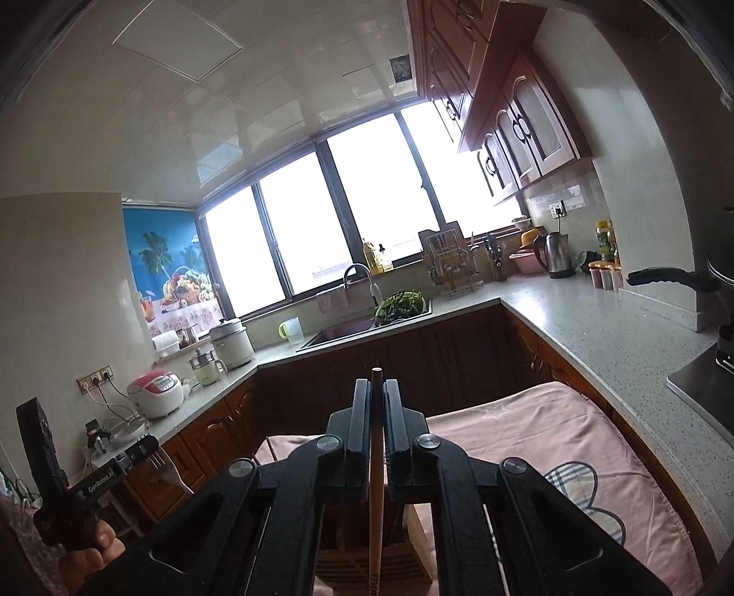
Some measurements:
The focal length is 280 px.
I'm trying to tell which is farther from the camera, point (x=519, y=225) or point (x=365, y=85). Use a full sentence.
Of point (x=519, y=225) and point (x=365, y=85), the one farther from the camera is point (x=519, y=225).
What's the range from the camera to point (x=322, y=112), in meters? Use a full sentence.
Relative to the camera, point (x=322, y=112) sits at a depth of 1.62 m.
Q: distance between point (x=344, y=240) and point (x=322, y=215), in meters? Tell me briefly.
The distance of point (x=344, y=240) from point (x=322, y=215) is about 0.28 m.
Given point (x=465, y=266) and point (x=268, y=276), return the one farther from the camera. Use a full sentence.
In terms of distance to the camera, between point (x=465, y=266) and point (x=268, y=276) the larger belongs to point (x=268, y=276).
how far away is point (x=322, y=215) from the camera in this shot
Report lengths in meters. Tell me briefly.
The photo places point (x=322, y=215) at a depth of 2.13 m.
